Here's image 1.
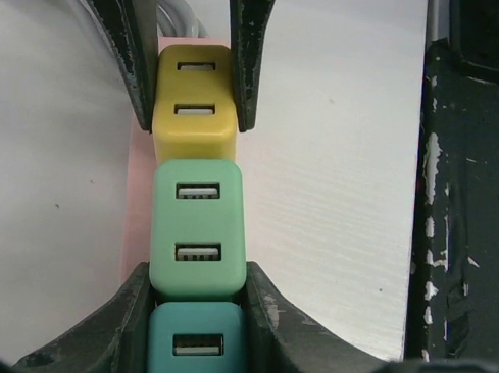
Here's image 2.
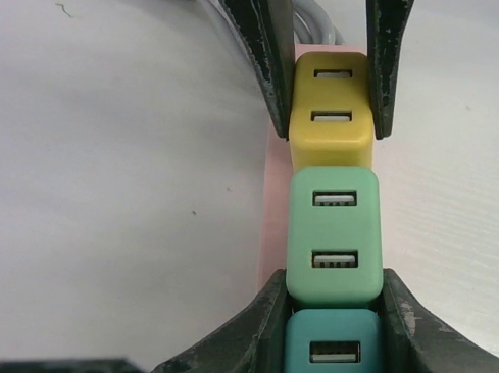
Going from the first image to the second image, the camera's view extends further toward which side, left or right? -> Left.
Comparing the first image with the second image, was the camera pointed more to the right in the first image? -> Yes.
